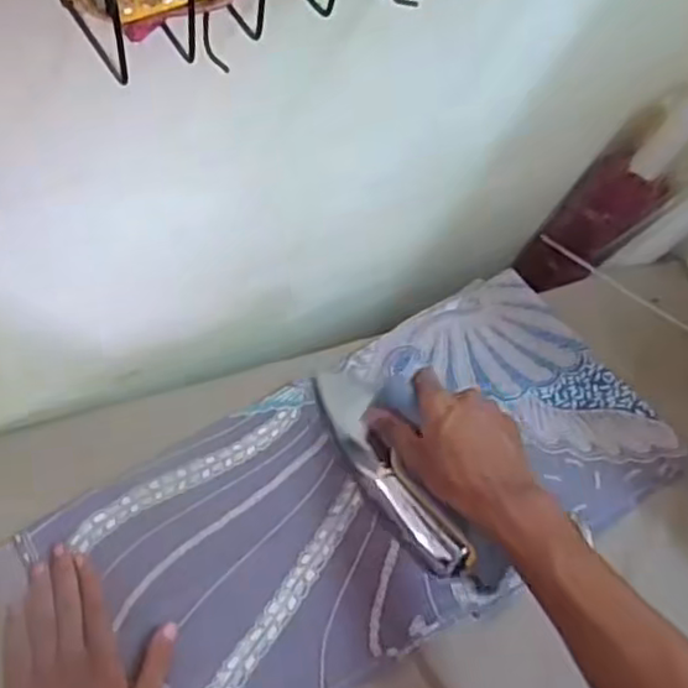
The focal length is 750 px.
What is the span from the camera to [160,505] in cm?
63.3

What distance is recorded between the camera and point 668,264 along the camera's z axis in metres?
0.894

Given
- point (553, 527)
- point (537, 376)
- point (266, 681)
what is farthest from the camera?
point (537, 376)

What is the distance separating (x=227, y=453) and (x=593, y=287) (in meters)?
0.455

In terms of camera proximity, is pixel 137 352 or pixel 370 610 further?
pixel 137 352

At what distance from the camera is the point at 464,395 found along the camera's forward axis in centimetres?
59.0

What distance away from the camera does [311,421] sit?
69.7 centimetres

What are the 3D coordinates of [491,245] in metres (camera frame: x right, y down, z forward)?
(0.166, -0.116, 0.925)

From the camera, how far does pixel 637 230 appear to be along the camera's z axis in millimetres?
878

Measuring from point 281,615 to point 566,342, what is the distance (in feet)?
1.295

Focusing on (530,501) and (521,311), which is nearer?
(530,501)

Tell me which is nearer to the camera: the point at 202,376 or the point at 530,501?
the point at 530,501

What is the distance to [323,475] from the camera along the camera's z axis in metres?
0.677

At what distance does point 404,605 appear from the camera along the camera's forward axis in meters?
0.631

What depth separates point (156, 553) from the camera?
610 mm

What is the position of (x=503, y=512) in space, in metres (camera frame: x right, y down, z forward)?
(0.102, 0.113, 0.527)

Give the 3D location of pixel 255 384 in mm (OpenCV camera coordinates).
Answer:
(-96, 43, 784)

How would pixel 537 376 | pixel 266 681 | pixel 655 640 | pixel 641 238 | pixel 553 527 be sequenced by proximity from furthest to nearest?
pixel 641 238 → pixel 537 376 → pixel 266 681 → pixel 553 527 → pixel 655 640

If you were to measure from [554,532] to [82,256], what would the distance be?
0.369m

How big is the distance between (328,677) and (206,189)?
15.15 inches

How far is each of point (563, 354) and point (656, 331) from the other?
0.119 meters

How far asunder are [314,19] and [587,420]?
1.553ft

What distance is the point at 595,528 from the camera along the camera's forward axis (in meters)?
0.727
